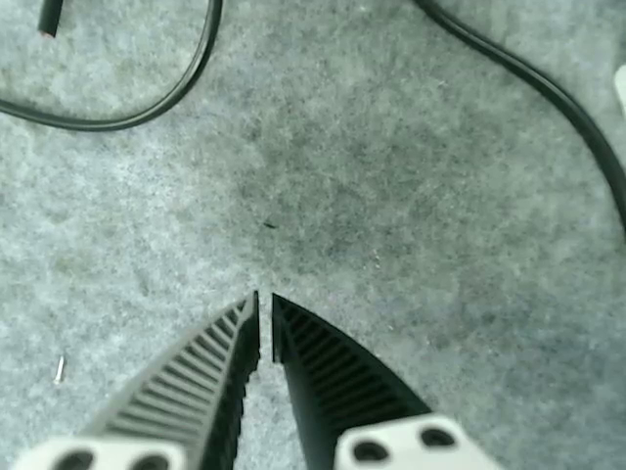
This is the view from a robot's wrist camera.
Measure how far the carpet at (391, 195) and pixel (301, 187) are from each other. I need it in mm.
It's about 27 millimeters.
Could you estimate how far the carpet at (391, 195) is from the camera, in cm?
13.1 centimeters from the camera.
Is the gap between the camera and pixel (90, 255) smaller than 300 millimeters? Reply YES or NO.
YES
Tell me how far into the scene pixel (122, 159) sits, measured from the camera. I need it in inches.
Roughly 5.3 inches from the viewpoint.
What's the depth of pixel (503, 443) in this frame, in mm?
Pixel (503, 443) sits about 142 millimeters away.
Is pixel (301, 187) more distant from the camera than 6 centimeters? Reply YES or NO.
YES
